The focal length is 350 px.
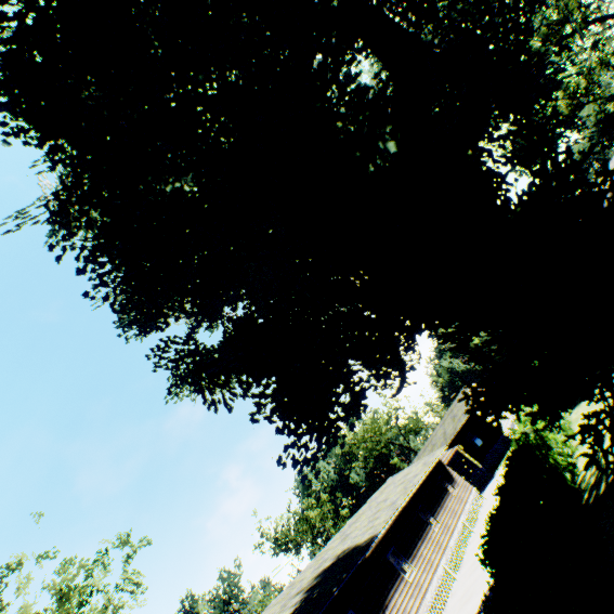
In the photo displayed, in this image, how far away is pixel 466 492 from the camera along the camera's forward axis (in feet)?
89.3

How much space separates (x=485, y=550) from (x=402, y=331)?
25.0 ft

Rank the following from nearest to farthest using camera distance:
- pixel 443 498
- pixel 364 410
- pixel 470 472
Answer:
pixel 364 410, pixel 443 498, pixel 470 472

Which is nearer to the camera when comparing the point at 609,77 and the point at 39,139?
the point at 39,139

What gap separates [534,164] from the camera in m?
17.5

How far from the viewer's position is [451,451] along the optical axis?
31940mm

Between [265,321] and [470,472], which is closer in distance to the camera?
[265,321]

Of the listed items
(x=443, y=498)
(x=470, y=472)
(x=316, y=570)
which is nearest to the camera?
(x=316, y=570)

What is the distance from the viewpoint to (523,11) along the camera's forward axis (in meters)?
15.4

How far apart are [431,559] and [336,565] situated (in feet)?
20.5

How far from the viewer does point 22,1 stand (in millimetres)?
10348

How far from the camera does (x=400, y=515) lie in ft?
72.1

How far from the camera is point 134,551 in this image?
80.1 feet

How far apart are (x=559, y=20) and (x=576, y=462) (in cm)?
3199

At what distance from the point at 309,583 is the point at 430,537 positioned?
8.27 metres

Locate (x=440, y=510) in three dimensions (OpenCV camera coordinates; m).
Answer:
(9.30, 14.22, 24.01)

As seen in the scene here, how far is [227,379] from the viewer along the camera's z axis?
19.4 m

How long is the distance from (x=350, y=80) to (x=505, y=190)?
593 centimetres

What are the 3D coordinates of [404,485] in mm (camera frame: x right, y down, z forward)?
(7165, 13142, 25325)

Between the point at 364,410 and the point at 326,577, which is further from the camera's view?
the point at 326,577

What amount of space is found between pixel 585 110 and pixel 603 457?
99294 millimetres

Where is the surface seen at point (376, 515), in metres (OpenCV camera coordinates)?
(4.47, 13.49, 22.24)

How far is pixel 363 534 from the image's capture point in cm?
2011
